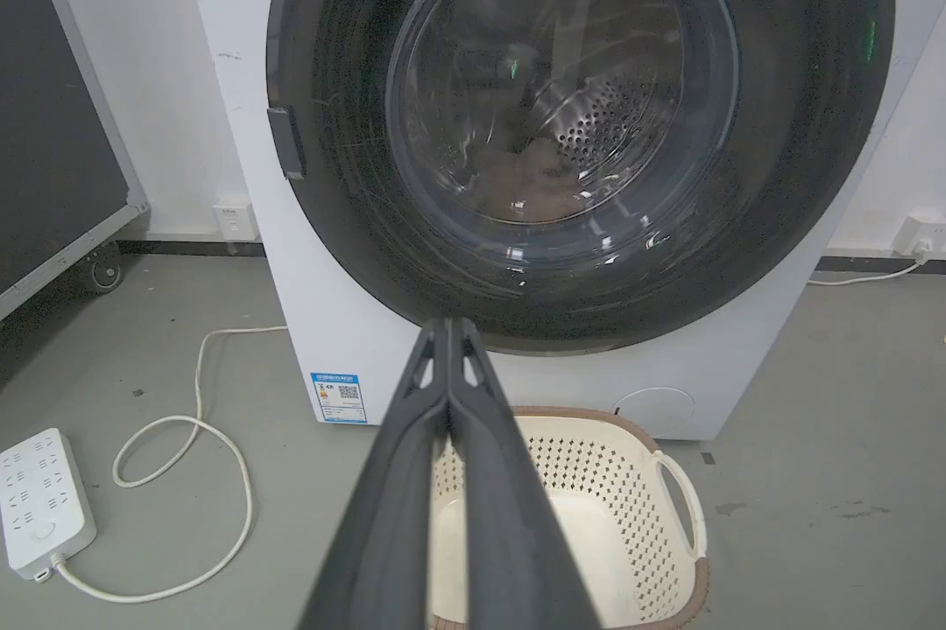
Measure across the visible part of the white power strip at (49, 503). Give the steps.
Physical span ≈ 10.9 cm
Edge pixels: (2, 518), (83, 493)
Apparent span = √((83 - 2)² + (518 - 493)²) = 85 px
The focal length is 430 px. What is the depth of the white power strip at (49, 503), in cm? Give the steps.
Distance = focal length × physical span / apparent span = 430 × 10.9 / 85 = 55.1 cm
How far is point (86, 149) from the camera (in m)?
0.892
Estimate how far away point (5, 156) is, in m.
0.717
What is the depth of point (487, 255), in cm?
47.5
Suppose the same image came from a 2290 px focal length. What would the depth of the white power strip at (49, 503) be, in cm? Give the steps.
Distance = focal length × physical span / apparent span = 2290 × 10.9 / 85 = 293.7 cm
